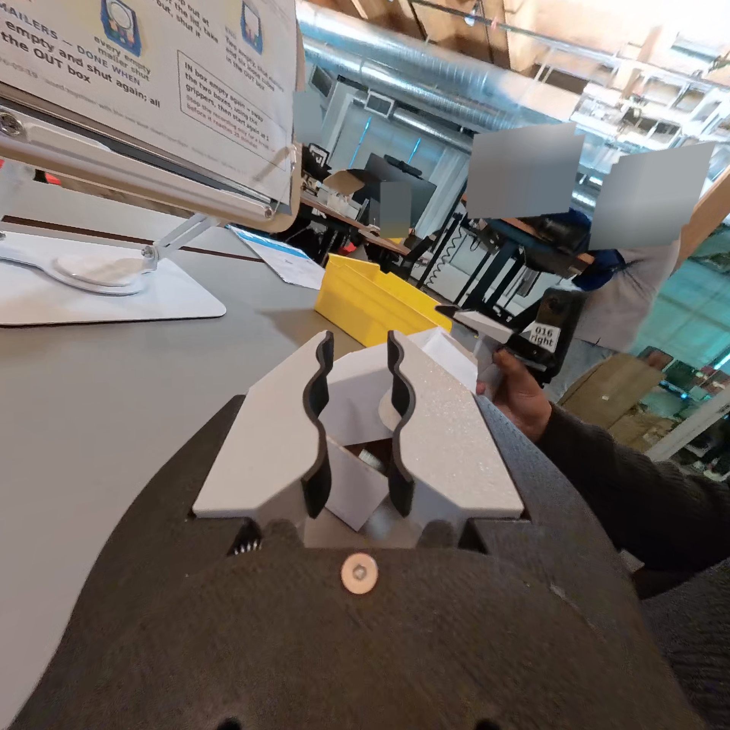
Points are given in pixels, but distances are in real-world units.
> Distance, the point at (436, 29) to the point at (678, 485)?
6.115 meters.
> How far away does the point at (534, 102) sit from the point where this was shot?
3.784 meters.
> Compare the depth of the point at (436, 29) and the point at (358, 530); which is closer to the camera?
The point at (358, 530).
